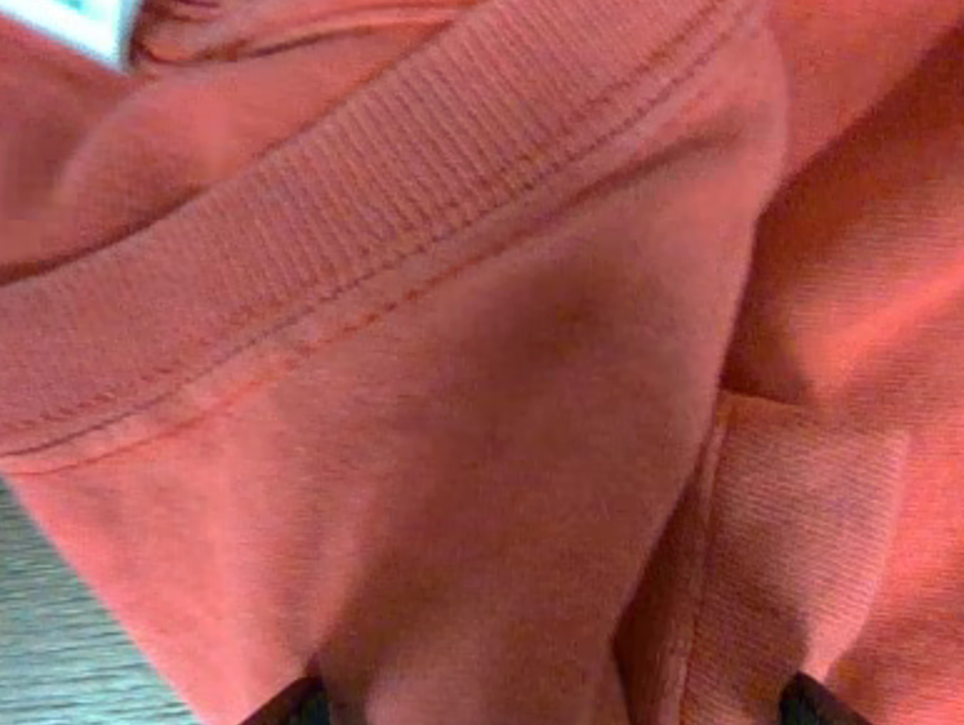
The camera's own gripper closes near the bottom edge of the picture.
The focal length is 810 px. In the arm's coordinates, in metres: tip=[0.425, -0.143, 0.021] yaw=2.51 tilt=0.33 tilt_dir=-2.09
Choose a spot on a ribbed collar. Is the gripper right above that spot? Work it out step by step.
Ribbed collar: at (383, 206)
Going straight down, the gripper lands at: (552, 717)
Gap right in the picture ≈ -0.018 m
Gap up in the picture ≈ 0.059 m
Picture right, in the arm's axes = (cos(yaw), sin(yaw)) = (cos(2.51), sin(2.51)) = (-0.807, 0.590)
Picture up, in the arm's axes = (-sin(yaw), cos(yaw)) = (-0.590, -0.807)
Move = gap right · picture right + gap up · picture up = -0.018 · (-0.807, 0.590) + 0.059 · (-0.590, -0.807) = (-0.020, -0.058) m
Target = tip + move = (0.425, -0.143) + (-0.020, -0.058) = (0.405, -0.201) m
Length of the move = √((-0.020)² + (-0.058)²) = 0.061 m
Lined up (within 0.02 m)? 0.061 ≥ 0.02, so no
